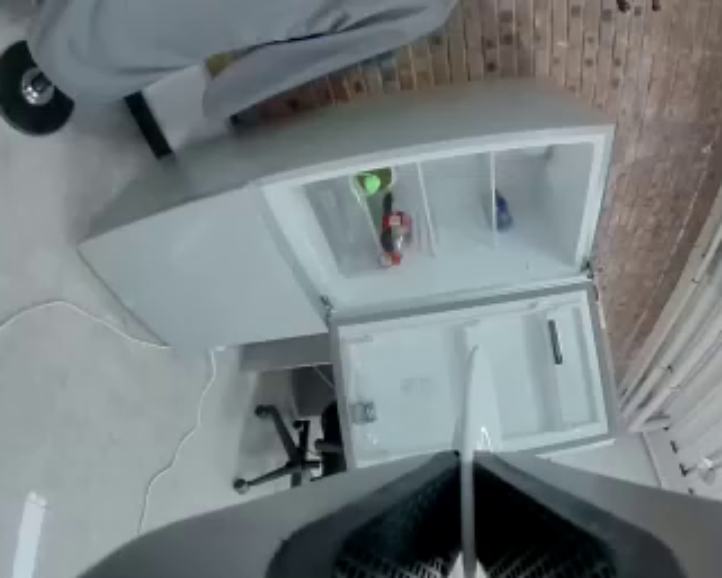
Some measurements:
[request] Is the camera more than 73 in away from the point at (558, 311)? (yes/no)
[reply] no
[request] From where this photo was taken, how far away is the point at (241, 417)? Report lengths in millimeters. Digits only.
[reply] 1584
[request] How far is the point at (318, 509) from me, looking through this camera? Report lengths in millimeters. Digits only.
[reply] 79
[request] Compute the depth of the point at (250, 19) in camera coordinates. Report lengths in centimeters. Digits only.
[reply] 60.1
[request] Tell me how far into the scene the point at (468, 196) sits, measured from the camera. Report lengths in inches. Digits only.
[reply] 47.1
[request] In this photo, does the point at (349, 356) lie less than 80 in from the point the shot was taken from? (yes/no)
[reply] yes
